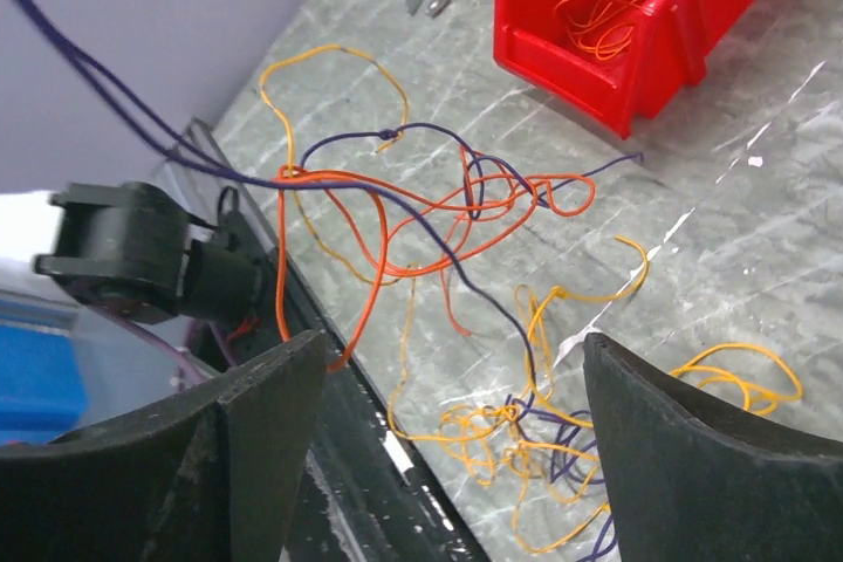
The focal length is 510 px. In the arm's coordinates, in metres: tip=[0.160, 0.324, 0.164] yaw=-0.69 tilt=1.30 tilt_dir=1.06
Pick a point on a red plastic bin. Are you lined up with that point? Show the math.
Red plastic bin: pixel (622, 87)
Going straight down, the gripper lands at: (616, 403)
Offset right in the image ~ 0.037 m
Offset up in the image ~ 0.152 m
Image right, in the arm's axes = (cos(yaw), sin(yaw)) = (cos(-0.69), sin(-0.69)) = (0.771, -0.637)
Image up, in the arm's axes = (-sin(yaw), cos(yaw)) = (0.637, 0.771)
Move = offset right * image right + offset up * image up = 0.037 * (0.771, -0.637) + 0.152 * (0.637, 0.771) = (0.125, 0.094) m
New position = tip + move = (0.160, 0.324) + (0.125, 0.094) = (0.285, 0.418) m
Distance to move = sqrt(0.125**2 + 0.094**2) = 0.156 m
Lined up (within 0.02 m)? 0.156 >= 0.02, so no
